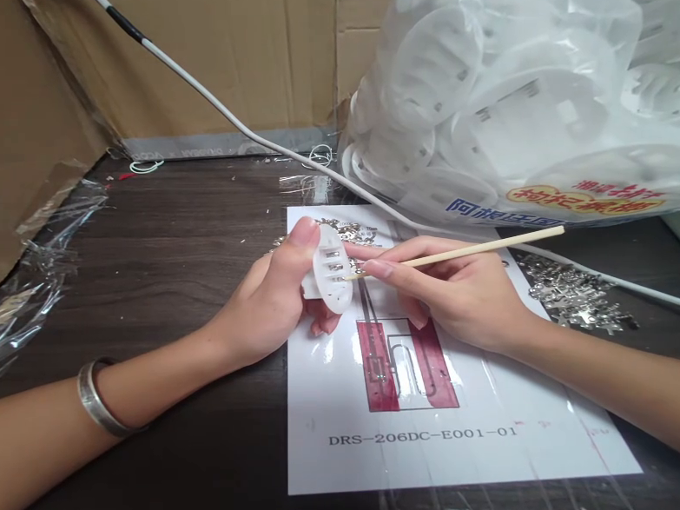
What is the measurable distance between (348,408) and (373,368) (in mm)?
37

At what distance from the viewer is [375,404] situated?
17.5 cm

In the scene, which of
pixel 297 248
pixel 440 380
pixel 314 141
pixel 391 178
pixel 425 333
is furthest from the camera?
pixel 314 141

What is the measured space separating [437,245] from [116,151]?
1.277ft

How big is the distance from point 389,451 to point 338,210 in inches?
10.34

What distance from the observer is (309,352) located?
0.634 feet

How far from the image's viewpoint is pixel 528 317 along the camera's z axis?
0.565 feet

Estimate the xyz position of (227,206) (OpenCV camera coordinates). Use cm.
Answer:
(-12.2, -6.8, 29.1)

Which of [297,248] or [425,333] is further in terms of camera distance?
[425,333]

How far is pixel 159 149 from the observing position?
0.32 m

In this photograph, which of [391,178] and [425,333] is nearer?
[425,333]

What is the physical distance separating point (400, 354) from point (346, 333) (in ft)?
0.14

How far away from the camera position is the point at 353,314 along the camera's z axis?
0.22m

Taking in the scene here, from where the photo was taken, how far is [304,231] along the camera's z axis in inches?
4.92

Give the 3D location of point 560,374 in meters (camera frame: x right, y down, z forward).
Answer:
(0.133, 0.097, 0.170)

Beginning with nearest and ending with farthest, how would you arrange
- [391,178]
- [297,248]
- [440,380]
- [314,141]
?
[297,248], [440,380], [391,178], [314,141]

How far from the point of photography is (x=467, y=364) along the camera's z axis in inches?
7.84

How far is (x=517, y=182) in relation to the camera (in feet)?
0.62

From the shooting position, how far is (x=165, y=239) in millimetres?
256

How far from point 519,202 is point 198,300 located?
266 millimetres

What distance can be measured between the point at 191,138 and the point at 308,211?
0.612 ft

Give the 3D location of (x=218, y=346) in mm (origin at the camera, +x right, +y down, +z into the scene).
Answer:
(-67, 67, 140)
